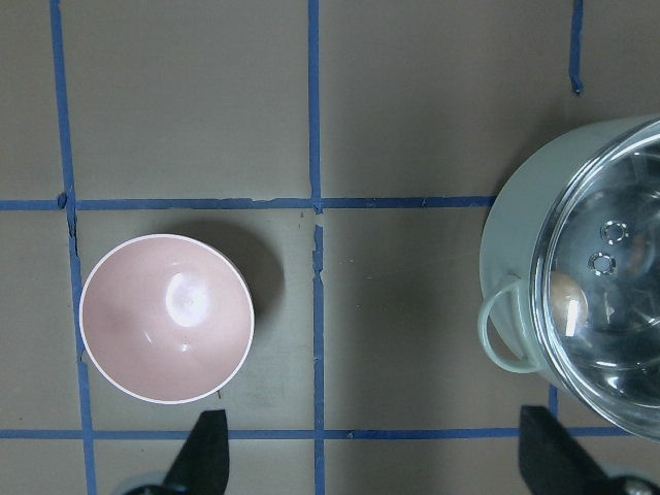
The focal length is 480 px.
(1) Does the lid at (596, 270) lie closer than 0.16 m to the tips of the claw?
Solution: No.
